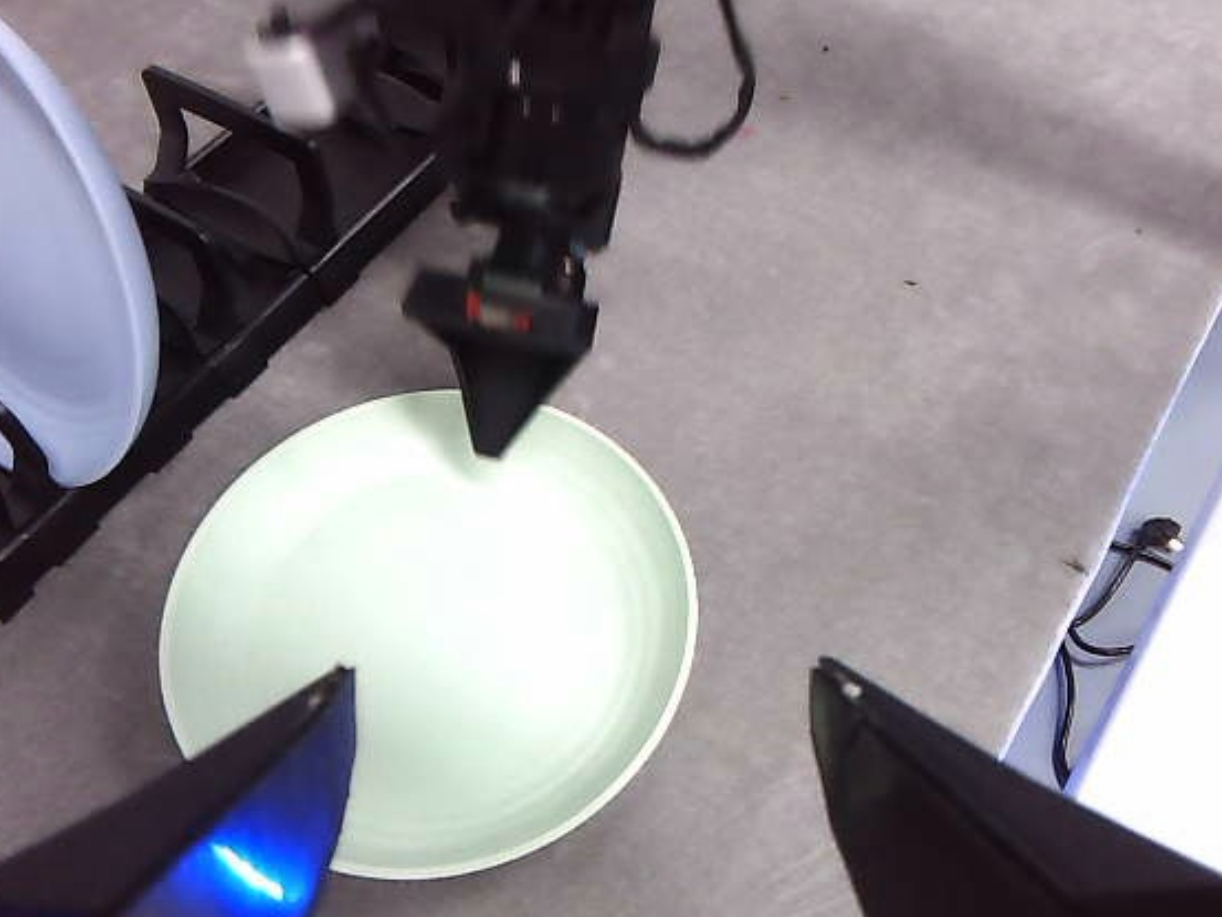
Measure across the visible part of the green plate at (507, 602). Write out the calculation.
Real span ≈ 19.8 cm
Edge pixels: (242, 475), (629, 777)
Span in the image = √((629 − 242)² + (777 − 475)²) = 491 px
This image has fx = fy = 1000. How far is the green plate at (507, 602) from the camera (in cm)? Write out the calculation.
Distance = focal length × real span / span in the image = 1000 × 19.8 / 491 = 40.3 cm
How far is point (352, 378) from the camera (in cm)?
47.1
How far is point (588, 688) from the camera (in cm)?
38.0
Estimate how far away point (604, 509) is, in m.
0.416
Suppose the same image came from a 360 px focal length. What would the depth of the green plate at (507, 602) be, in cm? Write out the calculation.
Distance = focal length × real span / span in the image = 360 × 19.8 / 491 = 14.5 cm
